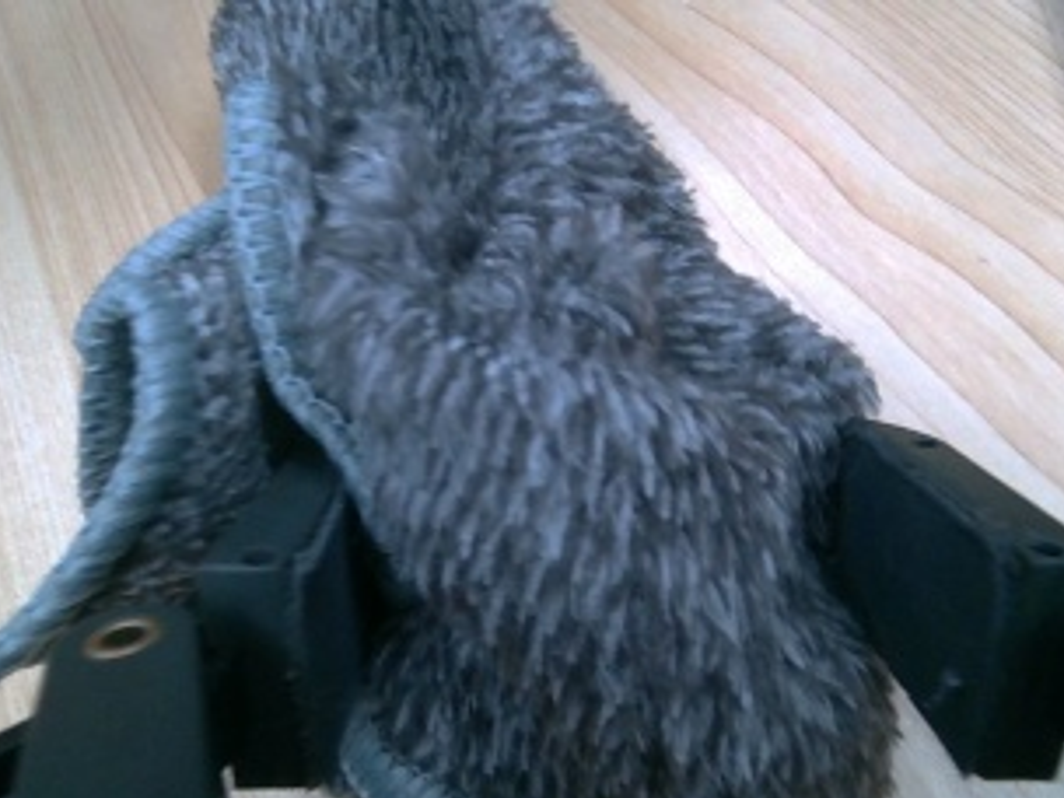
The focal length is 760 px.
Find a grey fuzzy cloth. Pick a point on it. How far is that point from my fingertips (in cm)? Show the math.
Where the fingertips would meet: at (612, 464), depth: about 11.2 cm
Grey fuzzy cloth: at (442, 271), depth: about 8.6 cm
Forward = object depth - fingertip depth = 8.6 - 11.2 = -2.6 cm
Right of the fingertips: about -2.1 cm
Down from the fingertips: about -2.3 cm
Total distance = sqrt(forward^2 + right^2 + down^2) = sqrt((-2.6)^2 + (-2.1)^2 + (-2.3)^2) = 4.1 cm
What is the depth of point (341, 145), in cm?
9.3
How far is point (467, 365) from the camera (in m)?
0.075
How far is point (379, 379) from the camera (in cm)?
7.5
